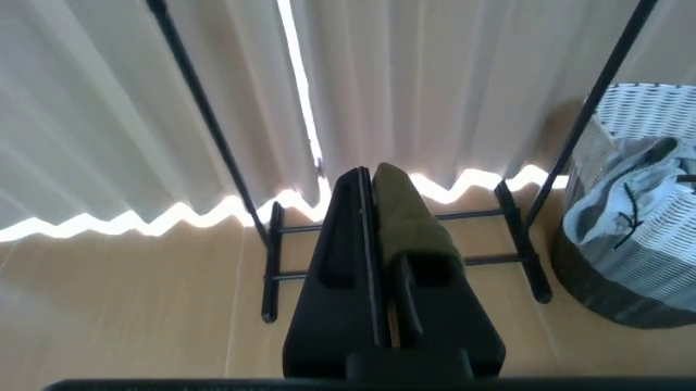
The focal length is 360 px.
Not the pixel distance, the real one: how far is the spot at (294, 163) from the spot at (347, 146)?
165 mm

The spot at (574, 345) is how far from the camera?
868 mm

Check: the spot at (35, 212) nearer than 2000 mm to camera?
yes

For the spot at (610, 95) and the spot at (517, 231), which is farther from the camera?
the spot at (517, 231)

